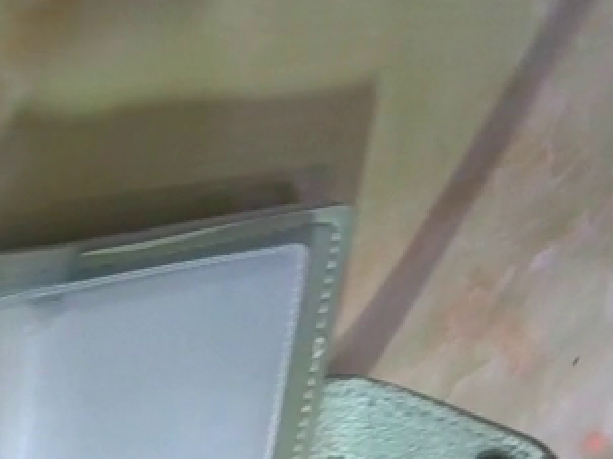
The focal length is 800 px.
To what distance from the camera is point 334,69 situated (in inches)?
5.52

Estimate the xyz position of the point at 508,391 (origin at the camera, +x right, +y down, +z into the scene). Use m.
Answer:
(0.060, 0.049, 0.253)

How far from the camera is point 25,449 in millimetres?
103

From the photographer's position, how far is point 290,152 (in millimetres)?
138

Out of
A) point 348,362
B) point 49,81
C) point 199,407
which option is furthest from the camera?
point 348,362

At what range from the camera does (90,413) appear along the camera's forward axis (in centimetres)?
11.0

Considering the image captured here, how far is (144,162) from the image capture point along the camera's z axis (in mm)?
114

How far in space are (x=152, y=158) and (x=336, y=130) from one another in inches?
1.66

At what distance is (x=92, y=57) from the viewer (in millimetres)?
101

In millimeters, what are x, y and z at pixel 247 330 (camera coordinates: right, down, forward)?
(-10, 17, 131)

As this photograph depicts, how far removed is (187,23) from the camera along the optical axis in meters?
0.111

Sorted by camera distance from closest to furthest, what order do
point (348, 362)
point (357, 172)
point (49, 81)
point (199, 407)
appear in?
point (49, 81) → point (199, 407) → point (357, 172) → point (348, 362)

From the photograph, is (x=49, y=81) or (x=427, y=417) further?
(x=427, y=417)

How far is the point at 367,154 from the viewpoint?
0.155m

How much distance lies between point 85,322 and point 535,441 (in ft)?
0.306

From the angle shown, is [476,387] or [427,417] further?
[476,387]

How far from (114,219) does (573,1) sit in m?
0.135

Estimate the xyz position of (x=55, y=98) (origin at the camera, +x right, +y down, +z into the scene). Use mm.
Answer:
(-32, -17, 99)

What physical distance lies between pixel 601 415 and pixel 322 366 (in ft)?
0.723

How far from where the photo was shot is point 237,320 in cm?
12.9

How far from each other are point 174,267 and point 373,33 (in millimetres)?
59

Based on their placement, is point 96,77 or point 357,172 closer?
point 96,77

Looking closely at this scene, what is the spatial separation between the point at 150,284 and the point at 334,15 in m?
0.056
